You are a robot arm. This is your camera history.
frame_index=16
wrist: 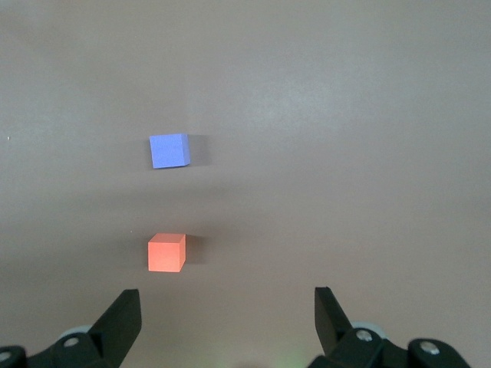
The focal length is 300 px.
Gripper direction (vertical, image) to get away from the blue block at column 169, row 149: down.
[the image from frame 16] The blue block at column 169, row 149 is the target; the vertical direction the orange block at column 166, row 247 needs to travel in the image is up.
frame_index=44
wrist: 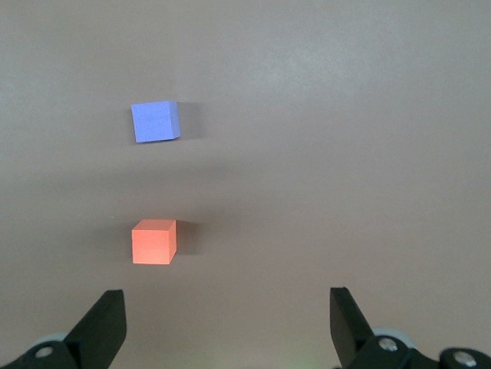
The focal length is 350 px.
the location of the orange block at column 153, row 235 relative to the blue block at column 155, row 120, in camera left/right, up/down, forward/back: 0 inches left, 7 inches down and 1 inch forward
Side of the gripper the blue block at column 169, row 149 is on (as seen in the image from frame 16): left
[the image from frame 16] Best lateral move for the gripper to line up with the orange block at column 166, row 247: left.
